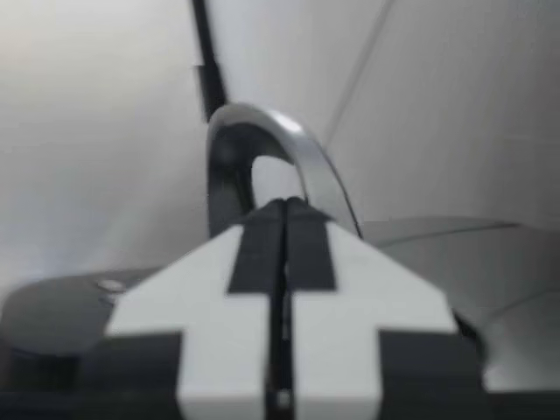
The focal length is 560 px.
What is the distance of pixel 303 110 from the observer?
1.883 ft

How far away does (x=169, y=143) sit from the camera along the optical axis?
32.76 inches

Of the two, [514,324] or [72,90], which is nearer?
[514,324]

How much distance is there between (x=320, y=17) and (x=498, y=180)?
237 mm

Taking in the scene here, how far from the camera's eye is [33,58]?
30.17 inches

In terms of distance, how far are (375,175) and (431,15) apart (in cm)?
14.9

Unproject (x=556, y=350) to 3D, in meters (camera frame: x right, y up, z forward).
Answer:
(0.089, -0.042, 0.178)

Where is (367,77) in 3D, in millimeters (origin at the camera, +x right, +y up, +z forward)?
(75, 118, 465)

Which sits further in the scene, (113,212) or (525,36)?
(113,212)

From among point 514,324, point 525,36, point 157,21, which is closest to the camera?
point 514,324

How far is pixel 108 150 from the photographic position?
0.823 metres

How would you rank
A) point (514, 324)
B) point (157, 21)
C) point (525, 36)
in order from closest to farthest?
1. point (514, 324)
2. point (525, 36)
3. point (157, 21)

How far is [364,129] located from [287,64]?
0.462 feet

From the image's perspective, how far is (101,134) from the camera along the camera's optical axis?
814 mm

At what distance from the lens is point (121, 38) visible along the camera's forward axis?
2.558 ft

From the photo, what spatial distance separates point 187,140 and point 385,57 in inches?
17.86

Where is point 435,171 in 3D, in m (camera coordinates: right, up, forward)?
(0.118, 0.035, 0.416)

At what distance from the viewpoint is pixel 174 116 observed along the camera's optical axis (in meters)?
0.820

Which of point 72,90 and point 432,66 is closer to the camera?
point 432,66

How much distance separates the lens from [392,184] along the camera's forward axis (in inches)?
18.50

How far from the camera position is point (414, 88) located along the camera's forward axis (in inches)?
16.34

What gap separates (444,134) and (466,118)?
25 mm

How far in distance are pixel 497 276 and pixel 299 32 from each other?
0.380m
